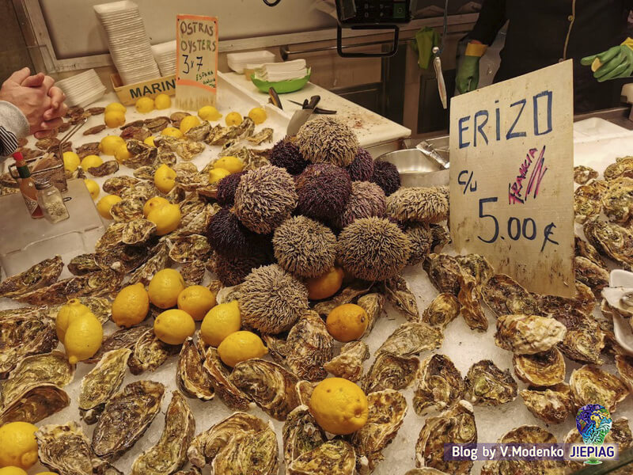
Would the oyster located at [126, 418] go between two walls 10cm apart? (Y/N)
Y
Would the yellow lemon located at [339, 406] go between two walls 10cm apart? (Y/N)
Y
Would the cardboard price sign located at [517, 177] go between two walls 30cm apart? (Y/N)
Y
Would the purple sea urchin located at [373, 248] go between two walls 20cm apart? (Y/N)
Y
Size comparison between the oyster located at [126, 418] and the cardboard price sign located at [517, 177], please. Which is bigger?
It'd be the cardboard price sign.
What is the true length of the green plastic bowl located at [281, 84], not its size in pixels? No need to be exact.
close to 15cm
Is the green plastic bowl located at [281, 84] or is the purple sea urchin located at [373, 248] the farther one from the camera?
The green plastic bowl sits farther back.
